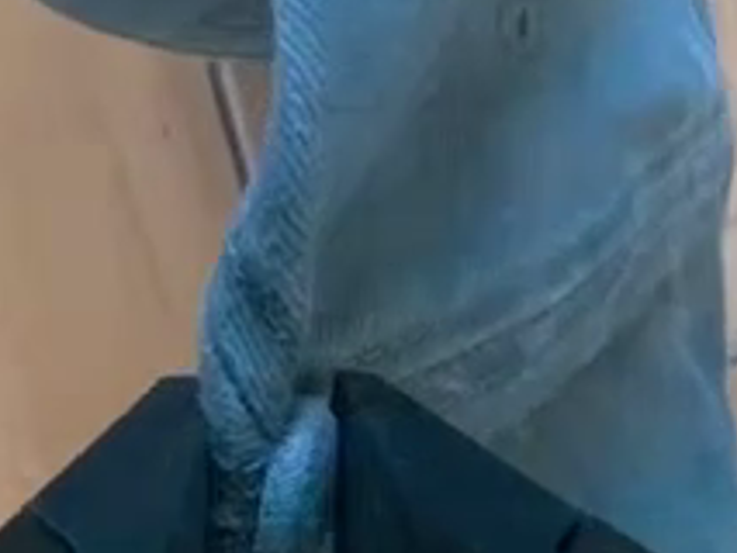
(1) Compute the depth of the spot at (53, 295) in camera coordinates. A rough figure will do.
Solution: 323 millimetres
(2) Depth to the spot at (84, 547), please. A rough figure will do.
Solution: 66 millimetres
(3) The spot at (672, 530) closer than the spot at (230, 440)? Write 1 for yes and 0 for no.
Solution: 0
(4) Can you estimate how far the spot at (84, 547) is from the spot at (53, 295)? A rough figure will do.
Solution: 268 millimetres
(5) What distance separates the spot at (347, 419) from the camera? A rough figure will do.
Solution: 96 millimetres
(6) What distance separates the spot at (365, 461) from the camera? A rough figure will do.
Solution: 90 millimetres
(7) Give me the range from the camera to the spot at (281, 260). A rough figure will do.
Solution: 100 millimetres
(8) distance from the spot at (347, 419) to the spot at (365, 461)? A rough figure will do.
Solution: 6 millimetres
